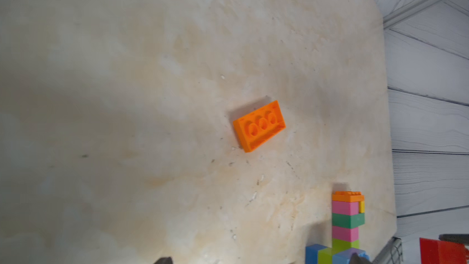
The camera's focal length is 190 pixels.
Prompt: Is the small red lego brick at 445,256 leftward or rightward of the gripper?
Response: Right

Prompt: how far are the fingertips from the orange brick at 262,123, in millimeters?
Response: 132 mm

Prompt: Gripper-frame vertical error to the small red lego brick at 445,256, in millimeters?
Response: Down by 53 mm

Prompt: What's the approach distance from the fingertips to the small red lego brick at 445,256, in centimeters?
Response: 4.3 cm

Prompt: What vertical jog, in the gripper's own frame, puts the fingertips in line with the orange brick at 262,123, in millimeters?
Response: Up by 29 mm

